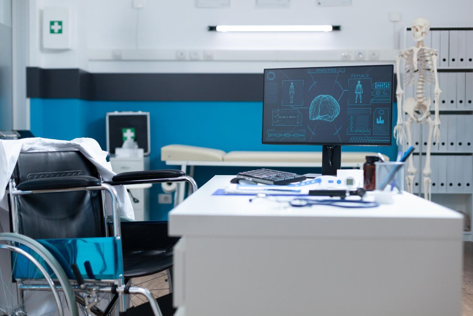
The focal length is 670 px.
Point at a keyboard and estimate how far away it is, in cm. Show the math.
Position in the image: (271, 176)
Endpoints: (236, 174), (305, 179)
Span in pixels = √((305 - 236)² + (179 - 174)²) = 69 px
Actual span ≈ 30.6 cm
Depth = focal length · actual span / span in pixels = 670 · 30.6 / 69 = 297.1 cm
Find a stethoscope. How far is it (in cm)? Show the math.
Position in the image: (322, 202)
Endpoints: (249, 199), (378, 205)
Span in pixels = √((378 - 249)² + (205 - 199)²) = 129 px
Actual span ≈ 49.0 cm
Depth = focal length · actual span / span in pixels = 670 · 49.0 / 129 = 254.5 cm
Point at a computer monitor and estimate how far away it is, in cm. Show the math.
Position in the image: (328, 108)
Endpoints: (263, 110), (391, 106)
Span in pixels = √((391 - 263)² + (110 - 106)²) = 128 px
Actual span ≈ 60.6 cm
Depth = focal length · actual span / span in pixels = 670 · 60.6 / 128 = 317.2 cm
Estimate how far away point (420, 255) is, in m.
2.396
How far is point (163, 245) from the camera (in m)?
3.162
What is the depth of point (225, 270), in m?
2.427
